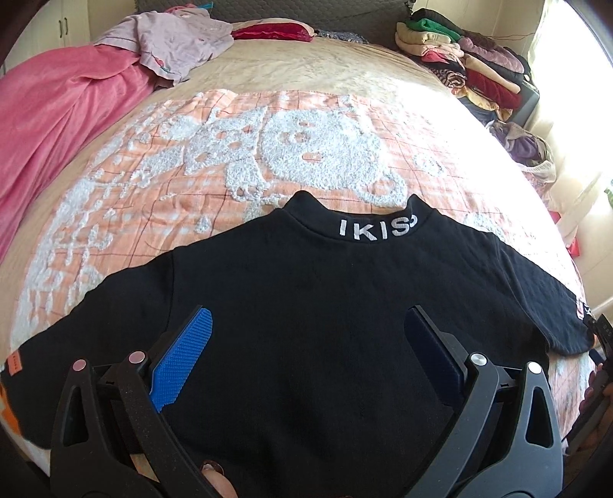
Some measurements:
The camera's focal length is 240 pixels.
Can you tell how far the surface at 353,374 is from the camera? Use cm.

Estimated at 14.8 cm.

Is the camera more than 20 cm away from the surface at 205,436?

no

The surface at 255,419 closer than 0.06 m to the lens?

no

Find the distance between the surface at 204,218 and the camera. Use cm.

Around 22.0 cm.

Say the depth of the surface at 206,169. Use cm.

Roughly 26.3 cm.

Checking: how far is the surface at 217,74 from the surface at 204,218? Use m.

roughly 0.549 m

